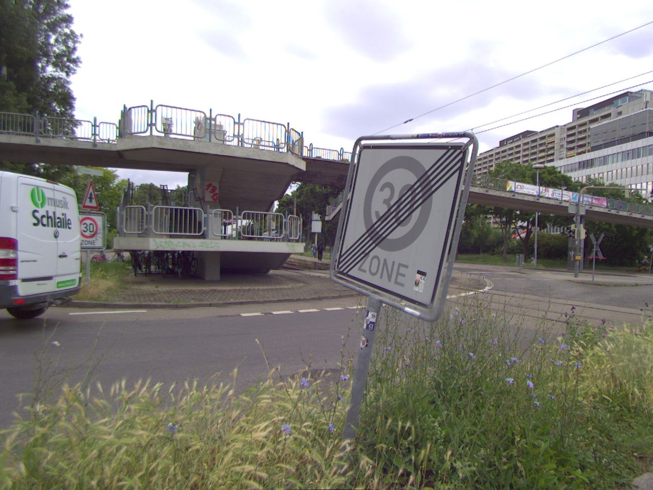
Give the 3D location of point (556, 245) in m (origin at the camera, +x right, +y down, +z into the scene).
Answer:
(36.76, 0.04, 63.54)

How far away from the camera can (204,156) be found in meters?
13.1

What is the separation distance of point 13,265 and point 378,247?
19.0 feet

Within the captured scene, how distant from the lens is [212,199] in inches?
593

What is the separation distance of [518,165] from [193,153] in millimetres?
60425

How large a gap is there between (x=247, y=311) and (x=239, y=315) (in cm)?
48

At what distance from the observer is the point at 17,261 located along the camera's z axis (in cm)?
582

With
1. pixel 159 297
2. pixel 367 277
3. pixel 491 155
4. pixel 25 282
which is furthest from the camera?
pixel 159 297

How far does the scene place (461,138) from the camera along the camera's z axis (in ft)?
6.43

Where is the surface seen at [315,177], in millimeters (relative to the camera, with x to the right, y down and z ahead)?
(-659, -3986, 24685)

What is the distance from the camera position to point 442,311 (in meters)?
9.40

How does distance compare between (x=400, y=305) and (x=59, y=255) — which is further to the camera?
(x=400, y=305)

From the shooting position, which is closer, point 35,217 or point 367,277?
point 367,277

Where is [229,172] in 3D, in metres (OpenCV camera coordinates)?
(-3.60, -2.58, 15.12)

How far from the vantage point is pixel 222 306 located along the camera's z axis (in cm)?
960

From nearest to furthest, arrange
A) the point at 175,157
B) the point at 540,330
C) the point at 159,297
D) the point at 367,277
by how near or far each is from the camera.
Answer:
1. the point at 367,277
2. the point at 540,330
3. the point at 159,297
4. the point at 175,157

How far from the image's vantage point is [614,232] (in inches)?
2073

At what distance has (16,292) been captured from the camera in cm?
573

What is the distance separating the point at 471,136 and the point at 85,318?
7.66m

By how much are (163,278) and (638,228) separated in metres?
58.6

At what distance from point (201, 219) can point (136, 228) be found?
220 centimetres

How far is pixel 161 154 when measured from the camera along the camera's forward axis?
13.0m

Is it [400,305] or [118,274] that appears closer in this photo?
[400,305]
